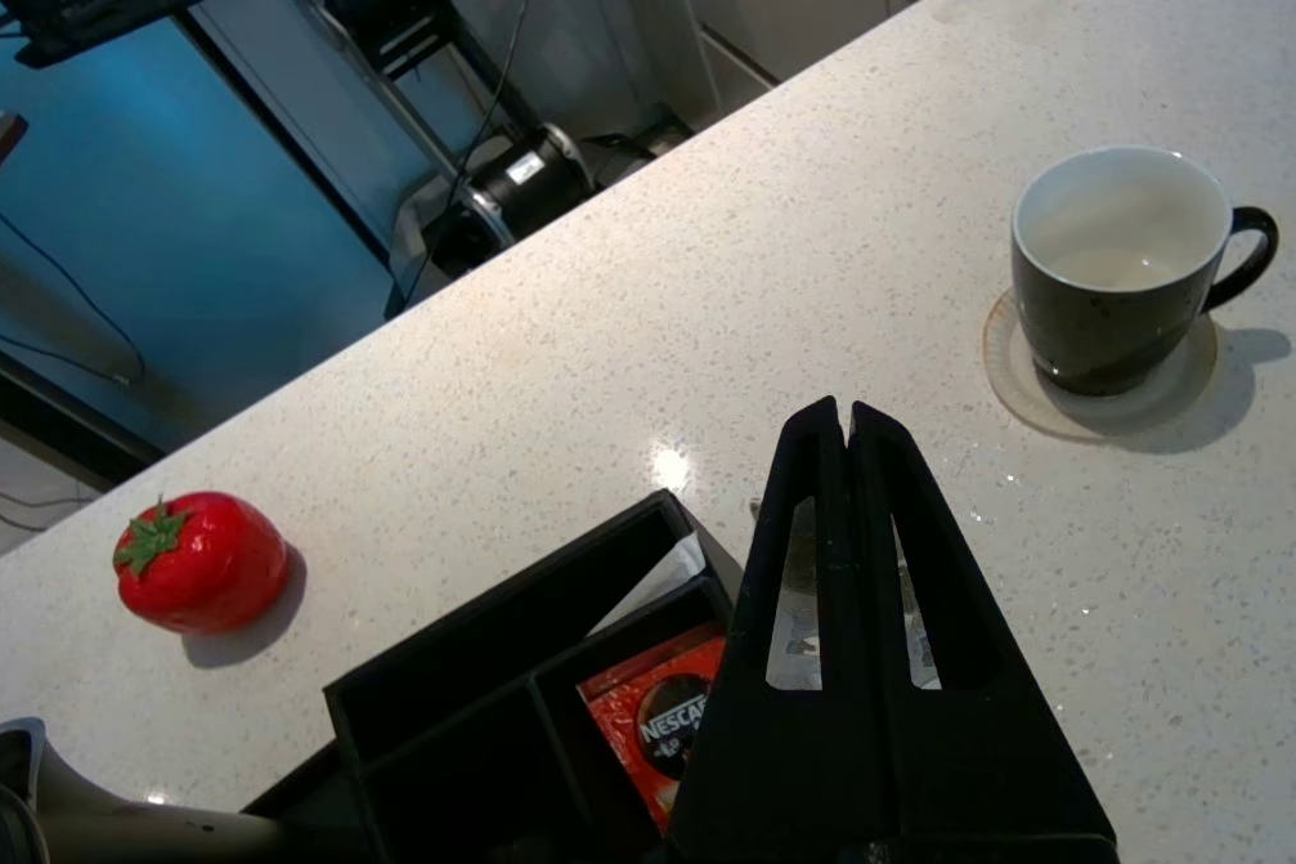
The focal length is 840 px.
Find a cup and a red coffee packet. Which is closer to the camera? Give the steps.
Cup: pixel (1122, 220), depth ≈ 37.9 cm
Red coffee packet: pixel (648, 693), depth ≈ 33.6 cm
Comparison: 33.6 < 37.9
Closer to the camera: red coffee packet
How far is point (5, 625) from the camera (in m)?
0.504
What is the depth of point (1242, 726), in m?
0.342
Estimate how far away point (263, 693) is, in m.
0.445
